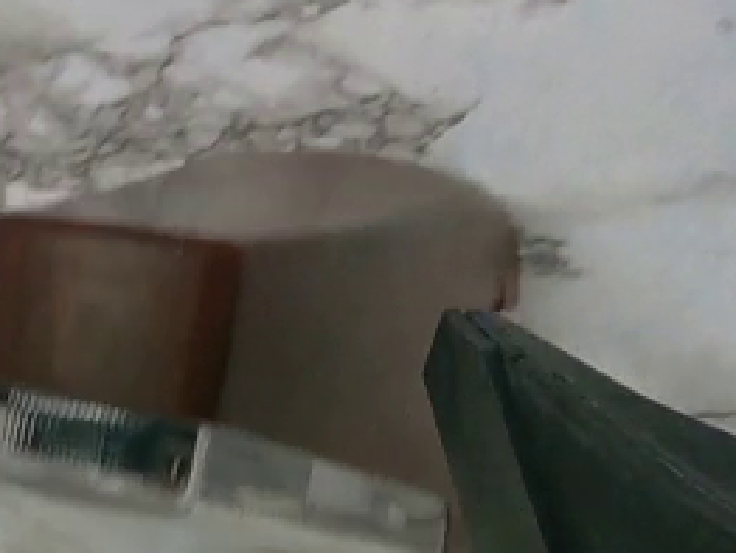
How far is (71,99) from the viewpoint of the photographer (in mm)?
361

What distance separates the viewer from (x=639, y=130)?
1.086 feet

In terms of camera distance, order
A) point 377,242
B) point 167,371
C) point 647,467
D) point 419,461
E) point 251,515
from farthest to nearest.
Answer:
point 419,461 > point 377,242 > point 251,515 > point 167,371 > point 647,467

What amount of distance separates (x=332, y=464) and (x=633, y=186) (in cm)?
17.7

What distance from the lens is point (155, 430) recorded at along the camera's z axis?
0.142 metres

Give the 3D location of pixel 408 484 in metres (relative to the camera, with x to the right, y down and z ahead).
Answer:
(0.007, 0.039, 0.217)

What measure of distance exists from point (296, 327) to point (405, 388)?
0.056m

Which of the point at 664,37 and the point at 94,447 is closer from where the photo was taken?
the point at 94,447

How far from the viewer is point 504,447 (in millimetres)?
132

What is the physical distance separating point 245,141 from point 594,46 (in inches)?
4.26

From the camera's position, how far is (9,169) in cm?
36.2

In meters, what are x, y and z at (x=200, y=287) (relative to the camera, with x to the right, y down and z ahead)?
(-0.022, 0.001, 0.142)

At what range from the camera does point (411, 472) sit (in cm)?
21.9

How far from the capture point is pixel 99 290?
142 mm

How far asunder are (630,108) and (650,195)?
0.085ft

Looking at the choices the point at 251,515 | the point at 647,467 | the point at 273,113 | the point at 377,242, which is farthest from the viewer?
the point at 273,113

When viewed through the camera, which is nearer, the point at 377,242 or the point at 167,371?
the point at 167,371

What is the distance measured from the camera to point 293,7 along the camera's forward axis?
35.1 cm

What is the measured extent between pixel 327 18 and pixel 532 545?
254mm

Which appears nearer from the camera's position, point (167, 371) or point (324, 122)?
point (167, 371)

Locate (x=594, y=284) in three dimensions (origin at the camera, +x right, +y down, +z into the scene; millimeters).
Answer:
(63, 2, 329)

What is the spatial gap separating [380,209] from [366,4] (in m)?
0.150

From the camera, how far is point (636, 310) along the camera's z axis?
0.327m
